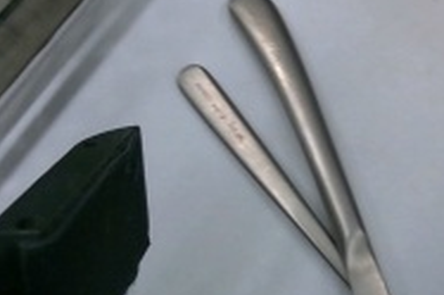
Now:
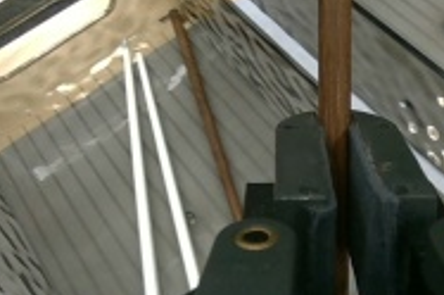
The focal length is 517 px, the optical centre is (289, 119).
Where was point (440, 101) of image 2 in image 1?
out of view
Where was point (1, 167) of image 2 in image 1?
out of view
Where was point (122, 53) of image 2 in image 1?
out of view
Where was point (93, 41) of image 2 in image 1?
out of view
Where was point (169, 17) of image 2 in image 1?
out of view
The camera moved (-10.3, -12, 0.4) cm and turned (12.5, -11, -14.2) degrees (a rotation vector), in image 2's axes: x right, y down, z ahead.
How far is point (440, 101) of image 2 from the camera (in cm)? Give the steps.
In image 1: out of view, so can't triangulate
Estimated depth ≈ 22.7 cm
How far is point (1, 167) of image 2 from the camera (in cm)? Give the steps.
In image 1: out of view, so can't triangulate
Estimated depth ≈ 29.8 cm
